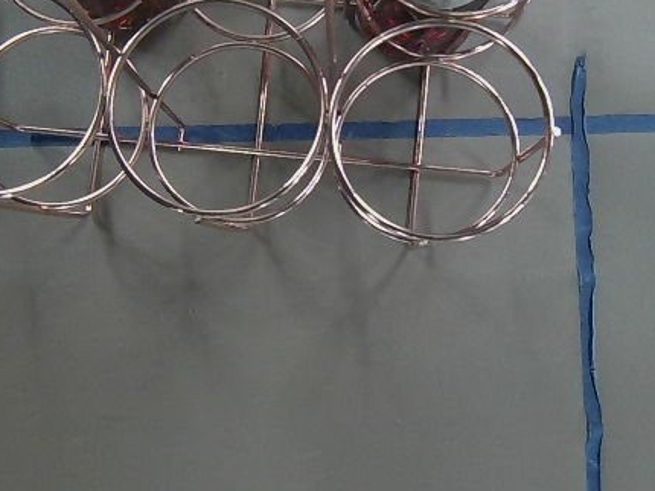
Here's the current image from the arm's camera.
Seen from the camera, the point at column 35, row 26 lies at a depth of 39.3 centimeters.
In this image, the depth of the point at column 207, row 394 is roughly 38.4 centimeters.
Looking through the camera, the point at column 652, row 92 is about 37.8 centimeters away.
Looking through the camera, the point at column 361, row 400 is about 38.1 centimeters away.
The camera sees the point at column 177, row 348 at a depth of 38.6 centimeters.
